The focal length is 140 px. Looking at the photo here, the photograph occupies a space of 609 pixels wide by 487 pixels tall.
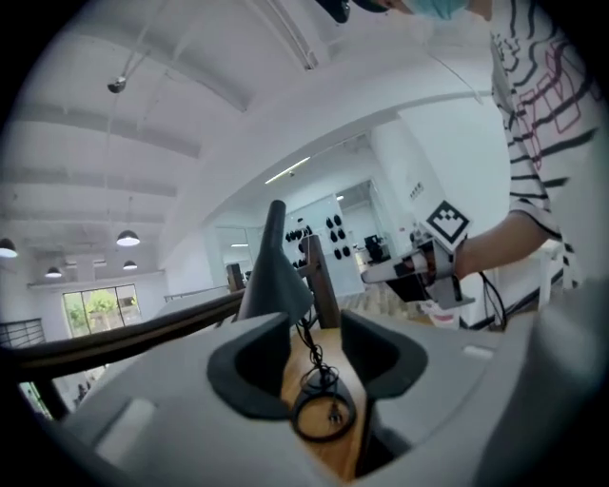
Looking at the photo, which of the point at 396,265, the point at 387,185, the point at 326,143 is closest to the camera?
the point at 396,265

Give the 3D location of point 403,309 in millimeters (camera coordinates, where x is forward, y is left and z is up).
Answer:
(1949, -1530, -1116)

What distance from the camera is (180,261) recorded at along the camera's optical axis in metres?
3.467

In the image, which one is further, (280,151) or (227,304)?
(280,151)

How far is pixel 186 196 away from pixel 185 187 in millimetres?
363

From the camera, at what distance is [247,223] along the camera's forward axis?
13.811 feet

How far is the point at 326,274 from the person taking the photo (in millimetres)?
1515

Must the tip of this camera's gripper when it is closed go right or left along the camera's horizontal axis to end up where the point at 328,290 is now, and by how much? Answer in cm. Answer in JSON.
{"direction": "right", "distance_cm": 19.5}

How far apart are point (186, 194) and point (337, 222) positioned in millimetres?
3940

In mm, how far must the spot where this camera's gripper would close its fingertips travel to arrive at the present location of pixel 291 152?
1727

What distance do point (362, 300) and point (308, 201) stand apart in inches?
109.13

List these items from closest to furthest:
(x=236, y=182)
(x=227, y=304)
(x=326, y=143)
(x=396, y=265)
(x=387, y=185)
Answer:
(x=396, y=265) → (x=227, y=304) → (x=326, y=143) → (x=236, y=182) → (x=387, y=185)

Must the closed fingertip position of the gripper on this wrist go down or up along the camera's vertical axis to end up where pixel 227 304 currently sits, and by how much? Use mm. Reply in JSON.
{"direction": "down", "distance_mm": 196}

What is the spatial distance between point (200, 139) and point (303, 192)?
2.753 meters

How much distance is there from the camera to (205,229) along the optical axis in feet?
9.726

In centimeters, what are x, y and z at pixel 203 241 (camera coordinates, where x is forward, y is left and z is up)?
(285.1, 243.6, -0.4)

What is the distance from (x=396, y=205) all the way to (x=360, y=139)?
1933mm

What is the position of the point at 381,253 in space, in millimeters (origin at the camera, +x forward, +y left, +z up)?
(5584, -2974, -522)

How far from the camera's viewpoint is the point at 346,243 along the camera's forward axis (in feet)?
11.181

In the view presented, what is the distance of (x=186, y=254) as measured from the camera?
3.248 meters

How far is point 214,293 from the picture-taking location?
1852 millimetres

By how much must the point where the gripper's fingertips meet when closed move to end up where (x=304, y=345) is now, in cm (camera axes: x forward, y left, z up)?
(45.4, 3.3, -42.2)

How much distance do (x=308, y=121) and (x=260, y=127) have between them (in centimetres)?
84.6

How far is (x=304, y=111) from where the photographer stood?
1.384 metres

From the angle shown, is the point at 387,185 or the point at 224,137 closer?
the point at 224,137

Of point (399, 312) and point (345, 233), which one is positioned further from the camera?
point (345, 233)

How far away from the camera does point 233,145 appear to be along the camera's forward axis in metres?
2.004
